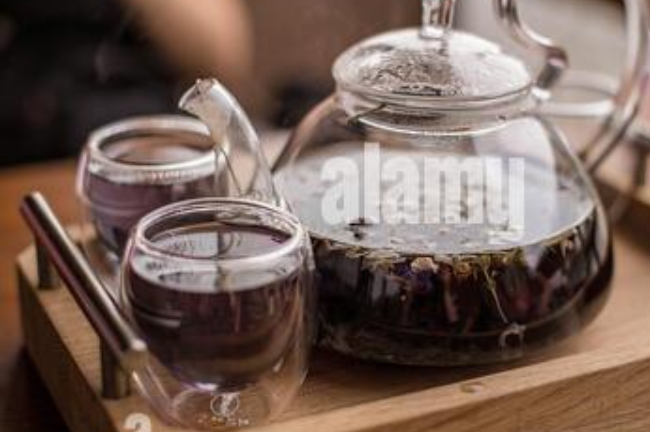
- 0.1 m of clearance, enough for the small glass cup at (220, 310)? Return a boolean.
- true
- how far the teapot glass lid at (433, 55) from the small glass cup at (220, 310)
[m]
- 0.142 m
